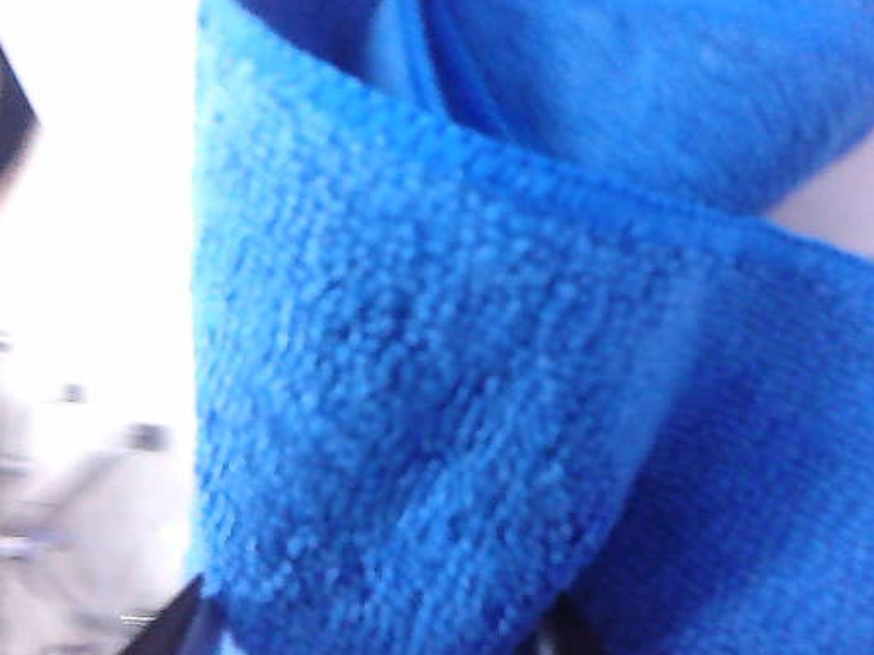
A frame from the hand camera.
Operator: What is the depth gap between the gripper fingertips and the blue rag, along the approach direction only (centimetres)?
Robot: 0.9
Operator: In which lateral direction, left or right, does the blue rag sit relative to the gripper?
Robot: right
Operator: As seen by the hand camera, should the hand move up or down to line up on the blue rag?
Robot: up
